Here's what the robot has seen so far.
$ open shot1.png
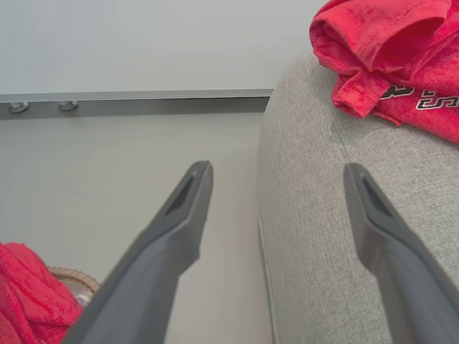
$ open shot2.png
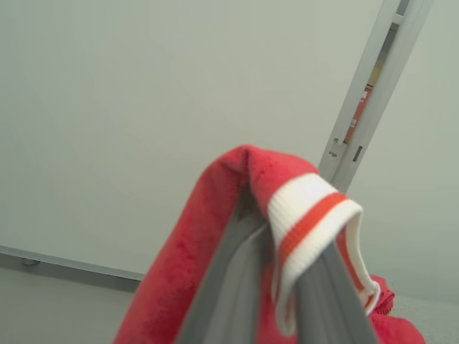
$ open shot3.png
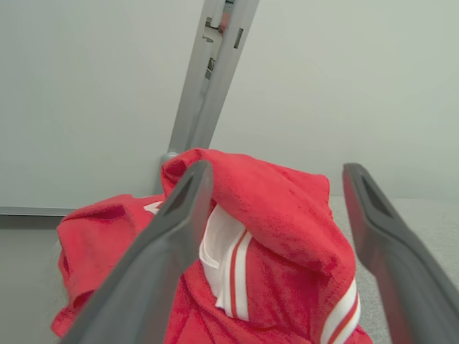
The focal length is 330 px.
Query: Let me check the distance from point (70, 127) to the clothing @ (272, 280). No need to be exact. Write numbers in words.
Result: four hundred ninety-three millimetres
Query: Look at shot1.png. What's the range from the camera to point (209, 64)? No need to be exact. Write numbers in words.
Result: six hundred thirty-three millimetres
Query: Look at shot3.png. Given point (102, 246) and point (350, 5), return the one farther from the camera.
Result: point (350, 5)
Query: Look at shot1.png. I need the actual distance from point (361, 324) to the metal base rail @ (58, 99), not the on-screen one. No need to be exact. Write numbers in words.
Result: six hundred ninety-two millimetres
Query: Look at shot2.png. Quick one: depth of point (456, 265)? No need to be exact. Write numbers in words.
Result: seven hundred sixty-two millimetres
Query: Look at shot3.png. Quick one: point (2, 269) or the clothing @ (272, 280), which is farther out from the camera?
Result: point (2, 269)
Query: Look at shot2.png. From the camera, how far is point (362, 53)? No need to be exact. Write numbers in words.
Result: five hundred seventy-four millimetres
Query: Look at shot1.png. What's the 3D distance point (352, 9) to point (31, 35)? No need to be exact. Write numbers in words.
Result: five hundred seventy-one millimetres
